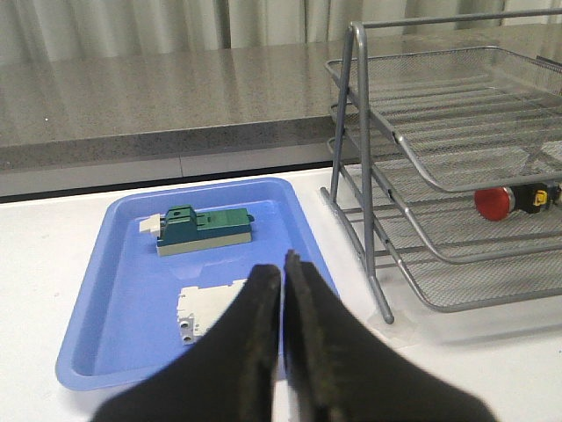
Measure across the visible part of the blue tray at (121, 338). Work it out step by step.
True size: about 29.1 cm
Edge pixels: (71, 317), (301, 210)
Apparent size = sqrt((301 - 71)^2 + (317 - 210)^2) = 254 px
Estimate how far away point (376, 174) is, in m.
0.434
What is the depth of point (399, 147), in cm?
36.6
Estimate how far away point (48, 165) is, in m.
0.674
